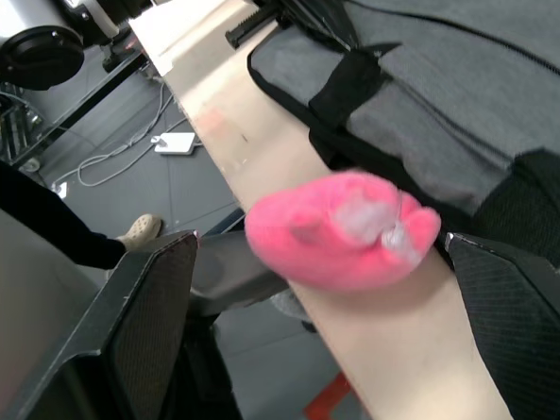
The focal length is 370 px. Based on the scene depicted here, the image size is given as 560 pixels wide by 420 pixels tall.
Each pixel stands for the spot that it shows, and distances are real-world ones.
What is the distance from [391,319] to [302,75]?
0.576 feet

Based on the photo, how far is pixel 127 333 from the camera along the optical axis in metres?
0.06

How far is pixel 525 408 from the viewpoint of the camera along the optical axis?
0.226 feet

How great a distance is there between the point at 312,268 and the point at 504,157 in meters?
0.10

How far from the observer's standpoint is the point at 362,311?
7.12 inches

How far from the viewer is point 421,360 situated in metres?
0.16

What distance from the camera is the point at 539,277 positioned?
7.0 centimetres

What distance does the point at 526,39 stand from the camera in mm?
181

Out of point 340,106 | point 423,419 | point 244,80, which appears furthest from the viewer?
point 244,80

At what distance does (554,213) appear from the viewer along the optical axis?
0.14 m

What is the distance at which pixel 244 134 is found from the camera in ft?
0.89

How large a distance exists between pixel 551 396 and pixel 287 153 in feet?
0.66

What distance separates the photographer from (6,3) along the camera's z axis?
26.5 cm

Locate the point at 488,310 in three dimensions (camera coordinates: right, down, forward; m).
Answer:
(0.047, 0.022, 0.081)

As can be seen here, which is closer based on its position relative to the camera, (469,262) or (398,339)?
(469,262)

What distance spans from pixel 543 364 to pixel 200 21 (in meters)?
0.40

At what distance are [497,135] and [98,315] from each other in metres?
0.17

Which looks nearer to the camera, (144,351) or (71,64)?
(144,351)

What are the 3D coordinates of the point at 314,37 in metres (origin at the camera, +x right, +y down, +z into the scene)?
(0.025, -0.126, 0.268)

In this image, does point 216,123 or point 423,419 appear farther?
point 216,123

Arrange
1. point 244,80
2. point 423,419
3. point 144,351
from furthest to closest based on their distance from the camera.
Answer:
point 244,80 > point 423,419 > point 144,351

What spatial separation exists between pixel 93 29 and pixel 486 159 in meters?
0.32

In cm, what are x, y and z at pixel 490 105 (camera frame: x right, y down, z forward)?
(9.9, -5.0, 17.1)
